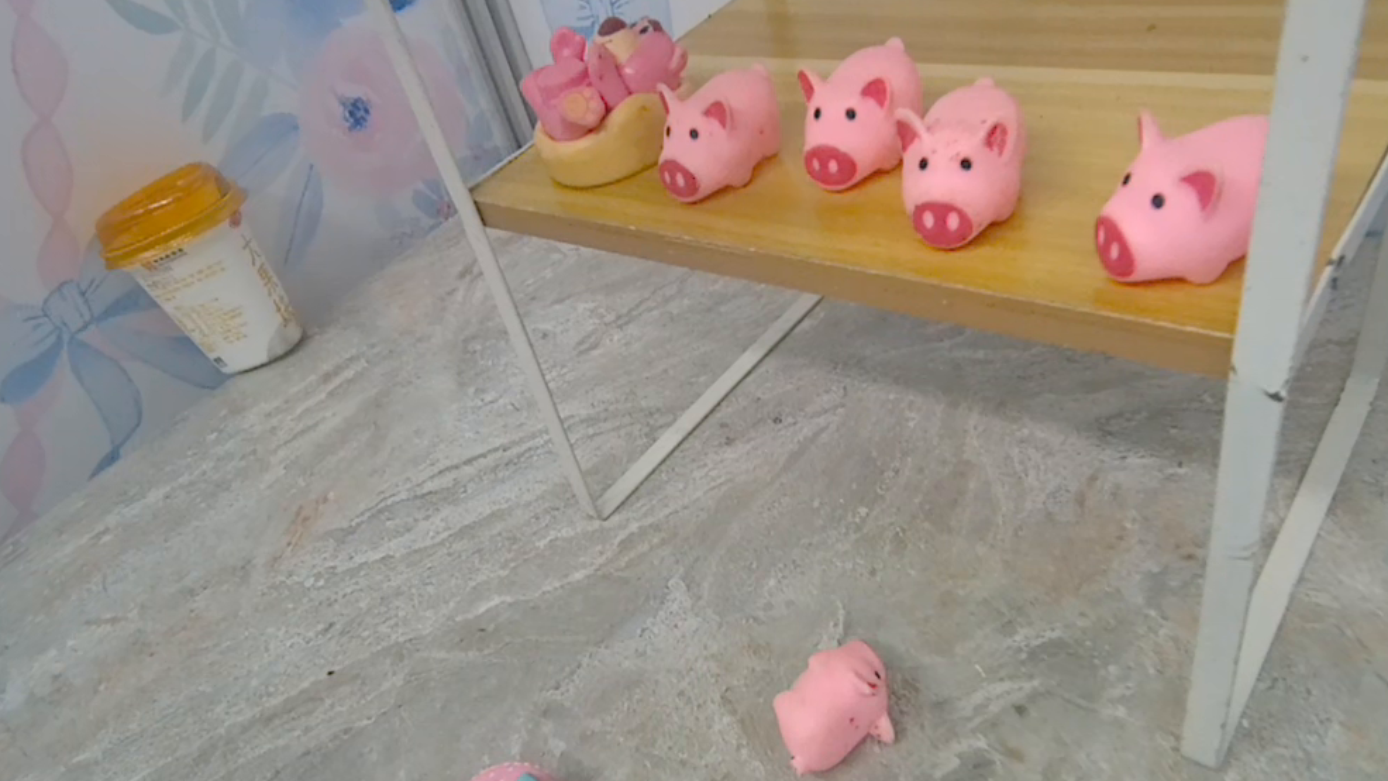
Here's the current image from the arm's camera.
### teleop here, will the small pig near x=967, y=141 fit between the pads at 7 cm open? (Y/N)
Y.

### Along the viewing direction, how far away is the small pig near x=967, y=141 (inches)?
9.6 in.

